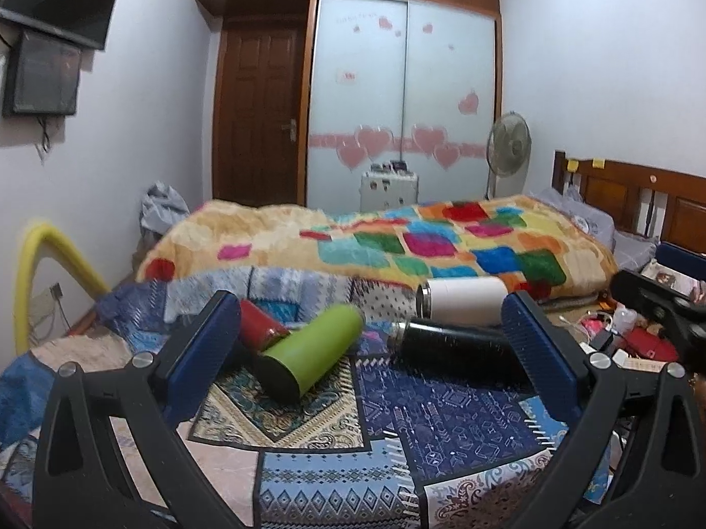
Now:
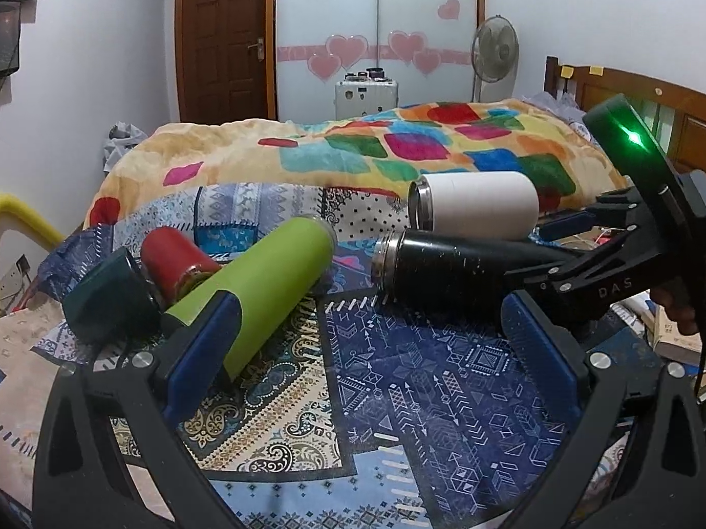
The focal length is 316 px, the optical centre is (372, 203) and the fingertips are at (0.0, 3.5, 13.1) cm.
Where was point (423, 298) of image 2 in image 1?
[420, 360]
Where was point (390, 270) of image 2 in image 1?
[399, 342]
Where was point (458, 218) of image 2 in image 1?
[449, 311]
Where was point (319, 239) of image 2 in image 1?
[353, 321]
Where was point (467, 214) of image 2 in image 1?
[455, 308]
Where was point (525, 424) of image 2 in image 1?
[475, 434]
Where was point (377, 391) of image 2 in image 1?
[386, 409]
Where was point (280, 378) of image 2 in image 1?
[327, 400]
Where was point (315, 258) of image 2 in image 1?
[352, 332]
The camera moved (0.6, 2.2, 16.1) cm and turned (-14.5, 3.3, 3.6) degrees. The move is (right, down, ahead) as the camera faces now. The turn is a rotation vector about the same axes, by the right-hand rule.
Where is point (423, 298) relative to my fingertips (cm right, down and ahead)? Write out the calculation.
Same point in image 1: (420, 360)
Lens distortion: too large to triangulate
Depth by eye ≈ 24.7 cm
Right of the camera ≈ 4.1 cm
Down from the camera ≈ 7.7 cm
From the fingertips = (right, down, depth) − fingertips = (4.1, 7.7, 24.7) − (0.0, 3.5, 13.1) = (4.1, 4.2, 11.6) cm
Between the fingers? no
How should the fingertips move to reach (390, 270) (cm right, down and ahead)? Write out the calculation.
Same point in image 1: (399, 342)
Lens distortion: too large to triangulate
Depth by eye ≈ 24.7 cm
Right of the camera = (x − centre x) × depth / focal length = (390 − 372) × 24.7 / 316 = 1.4 cm
Down from the camera = (y − centre y) × depth / focal length = (270 − 203) × 24.7 / 316 = 5.2 cm
From the fingertips = (right, down, depth) − fingertips = (1.4, 5.2, 24.7) − (0.0, 3.5, 13.1) = (1.4, 1.7, 11.6) cm
Between the fingers? no
